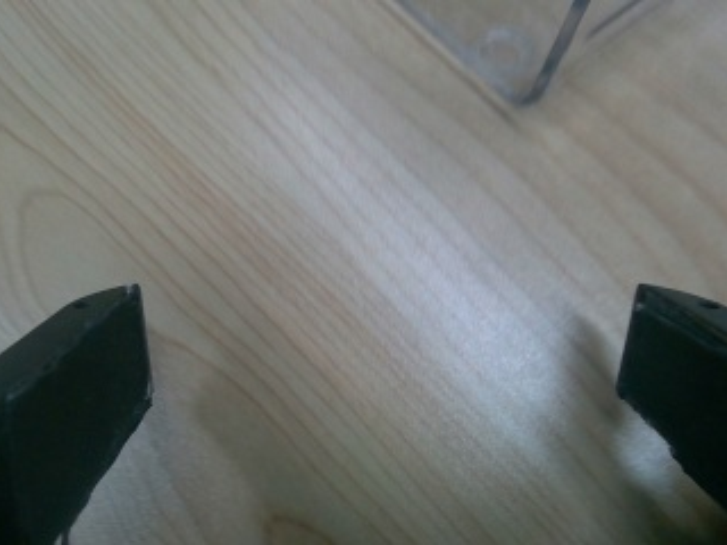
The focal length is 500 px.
camera range to the surface at <725, 164>	11.8 centimetres.
the surface at <341, 473>–the surface at <525, 400> distance	4.0 centimetres.
depth at the surface at <525, 400>	10.3 centimetres.
3D dist the surface at <725, 164> to the surface at <582, 200>	3.5 centimetres.
depth at the surface at <351, 205>	11.7 centimetres.
